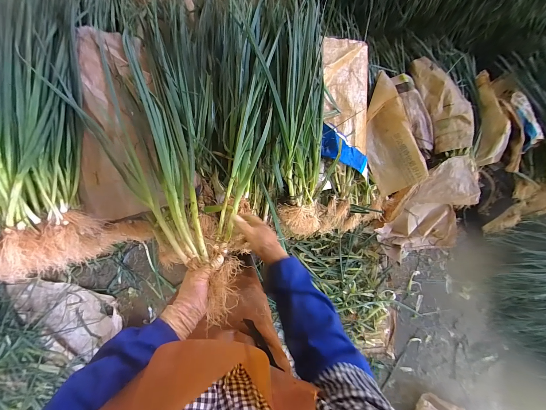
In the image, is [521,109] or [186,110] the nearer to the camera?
[186,110]

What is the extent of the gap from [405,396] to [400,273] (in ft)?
2.958

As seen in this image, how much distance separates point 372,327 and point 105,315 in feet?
4.899

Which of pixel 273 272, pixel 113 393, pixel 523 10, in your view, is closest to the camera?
pixel 113 393

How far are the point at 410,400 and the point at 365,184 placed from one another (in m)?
1.562

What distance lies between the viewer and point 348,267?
1.264 metres

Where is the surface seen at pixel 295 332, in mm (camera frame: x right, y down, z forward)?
(40, 224, 417)

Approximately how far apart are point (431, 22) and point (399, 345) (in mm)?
1819

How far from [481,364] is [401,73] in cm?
199.3

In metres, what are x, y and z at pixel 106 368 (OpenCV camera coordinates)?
(-0.226, 0.222, 0.321)

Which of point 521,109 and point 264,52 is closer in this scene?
point 264,52

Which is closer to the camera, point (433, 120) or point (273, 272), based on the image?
point (273, 272)

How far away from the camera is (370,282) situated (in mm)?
1292

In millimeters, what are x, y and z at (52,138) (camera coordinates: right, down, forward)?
(-594, -179, 636)

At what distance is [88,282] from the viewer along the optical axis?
49.13 inches

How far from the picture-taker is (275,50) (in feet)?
2.256

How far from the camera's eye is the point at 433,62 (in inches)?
41.39

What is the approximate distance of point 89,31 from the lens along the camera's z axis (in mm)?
638

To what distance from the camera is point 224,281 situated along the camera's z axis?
1.539ft

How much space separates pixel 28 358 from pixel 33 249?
1028 millimetres

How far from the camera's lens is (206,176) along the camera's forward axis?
66.4 cm

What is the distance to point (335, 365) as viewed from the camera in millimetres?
358

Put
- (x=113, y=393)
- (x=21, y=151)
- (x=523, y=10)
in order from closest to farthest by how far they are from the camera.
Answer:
(x=113, y=393)
(x=21, y=151)
(x=523, y=10)
